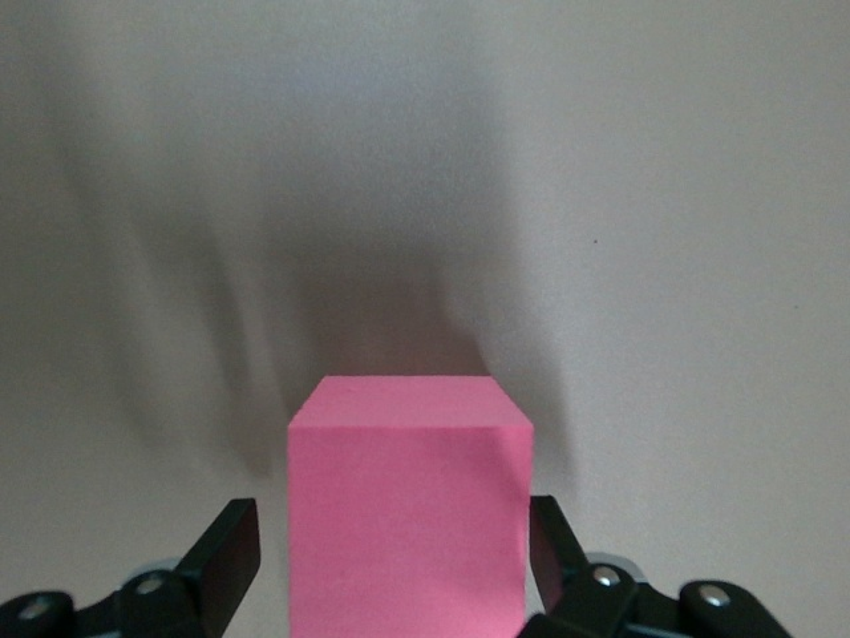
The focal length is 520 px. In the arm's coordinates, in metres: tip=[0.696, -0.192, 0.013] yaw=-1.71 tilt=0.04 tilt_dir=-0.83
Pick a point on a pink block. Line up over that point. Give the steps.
Pink block: pixel (412, 465)
Where the gripper would land: (394, 508)
Error right in the image ≈ 0.006 m
Error up in the image ≈ 0.031 m
Image right, in the arm's axes = (cos(yaw), sin(yaw)) = (cos(-1.71), sin(-1.71)) = (-0.139, -0.990)
Image up, in the arm's axes = (-sin(yaw), cos(yaw)) = (0.990, -0.139)
Move = error right × image right + error up × image up = 0.006 × (-0.139, -0.990) + 0.031 × (0.990, -0.139) = (0.030, -0.010) m
Goal = tip + move = (0.696, -0.192) + (0.030, -0.010) = (0.726, -0.202) m
Distance to move = √(0.030² + (-0.010)²) = 0.032 m
Lined up to begin with (within 0.02 m)? 0.032 ≥ 0.02, so no
